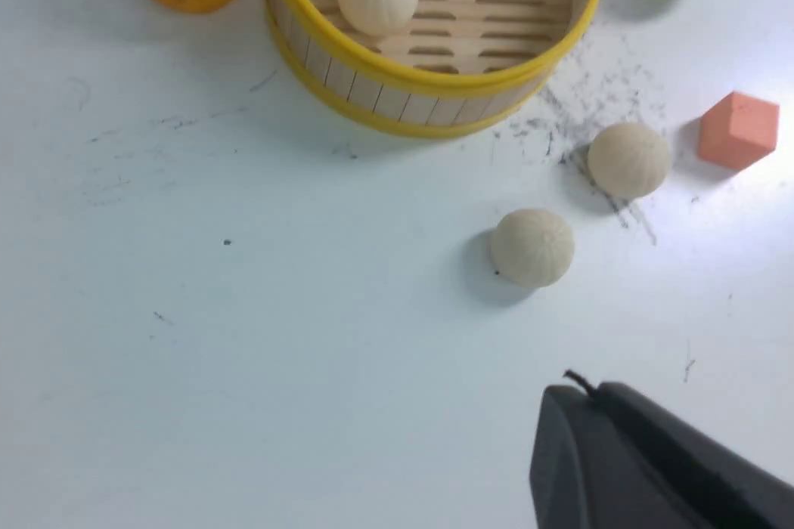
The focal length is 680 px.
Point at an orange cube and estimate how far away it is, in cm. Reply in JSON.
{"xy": [741, 122], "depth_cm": 46.9}
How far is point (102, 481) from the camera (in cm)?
39.2
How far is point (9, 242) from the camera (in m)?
0.43
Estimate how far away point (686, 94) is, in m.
0.51
